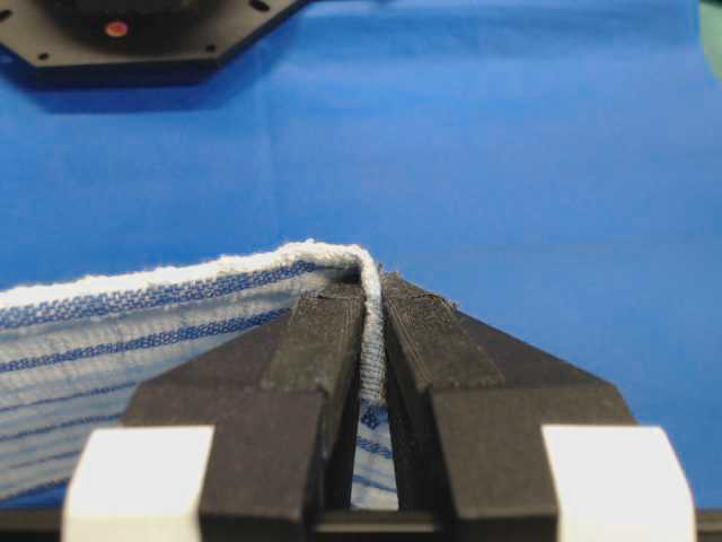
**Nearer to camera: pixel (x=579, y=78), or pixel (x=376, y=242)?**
Pixel (x=376, y=242).

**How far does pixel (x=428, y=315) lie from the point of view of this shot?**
119 millimetres.

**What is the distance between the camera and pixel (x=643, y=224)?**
309 millimetres.

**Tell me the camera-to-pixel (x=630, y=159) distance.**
326 millimetres.

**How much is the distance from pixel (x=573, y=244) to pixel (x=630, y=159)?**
56 millimetres.

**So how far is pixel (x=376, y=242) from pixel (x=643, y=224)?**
116 millimetres.

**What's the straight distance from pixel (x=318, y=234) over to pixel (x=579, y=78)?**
155 millimetres.

